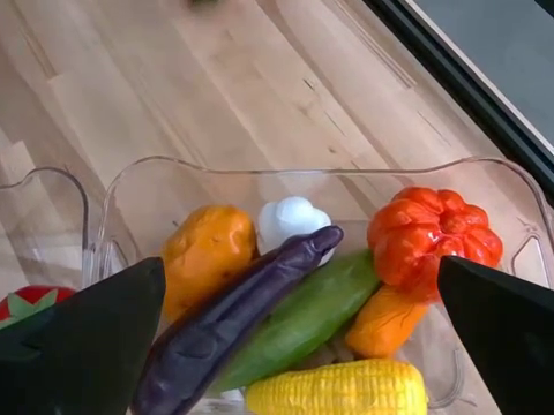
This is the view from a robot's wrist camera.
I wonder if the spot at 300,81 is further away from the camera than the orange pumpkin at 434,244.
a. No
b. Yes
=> b
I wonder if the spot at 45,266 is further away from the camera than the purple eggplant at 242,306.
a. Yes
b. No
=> a
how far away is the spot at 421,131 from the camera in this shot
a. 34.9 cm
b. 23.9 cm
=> a
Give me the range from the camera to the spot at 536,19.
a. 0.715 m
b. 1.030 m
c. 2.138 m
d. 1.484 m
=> d
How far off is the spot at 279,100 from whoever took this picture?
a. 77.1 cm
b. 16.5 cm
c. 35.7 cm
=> c
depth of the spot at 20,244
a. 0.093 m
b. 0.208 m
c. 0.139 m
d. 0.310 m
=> d
